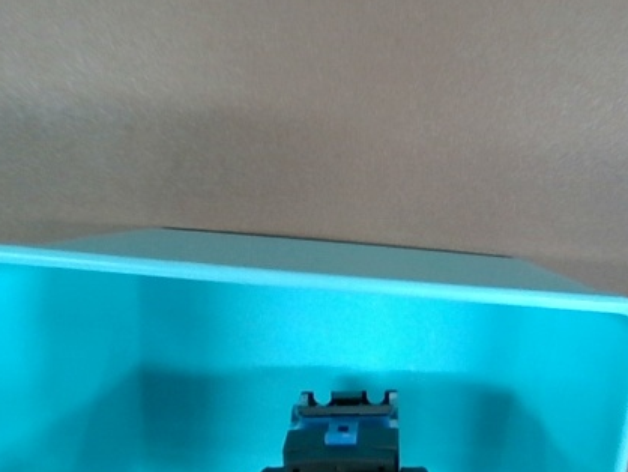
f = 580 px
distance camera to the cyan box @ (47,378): 15 centimeters.
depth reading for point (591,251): 18 centimeters.
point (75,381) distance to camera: 16 centimeters.
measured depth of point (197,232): 19 centimeters.
